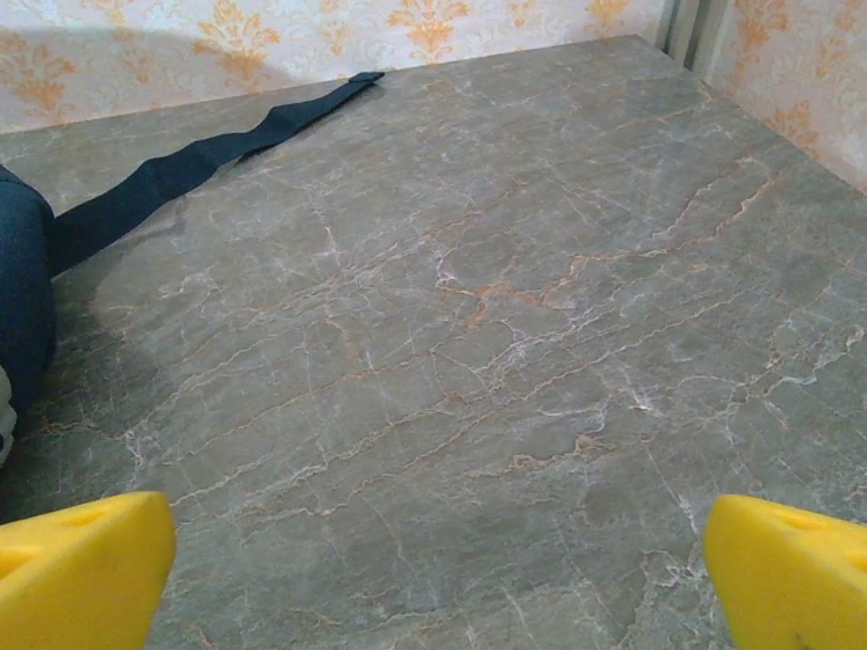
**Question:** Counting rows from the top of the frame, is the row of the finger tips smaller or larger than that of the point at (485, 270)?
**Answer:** larger

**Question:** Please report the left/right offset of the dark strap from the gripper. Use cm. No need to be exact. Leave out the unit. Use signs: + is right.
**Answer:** -18

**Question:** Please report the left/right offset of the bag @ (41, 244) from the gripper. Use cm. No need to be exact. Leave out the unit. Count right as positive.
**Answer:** -17

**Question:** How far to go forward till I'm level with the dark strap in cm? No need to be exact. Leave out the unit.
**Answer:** 20

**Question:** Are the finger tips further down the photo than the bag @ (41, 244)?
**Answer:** yes

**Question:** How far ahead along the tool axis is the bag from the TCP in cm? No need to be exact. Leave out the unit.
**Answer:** 15

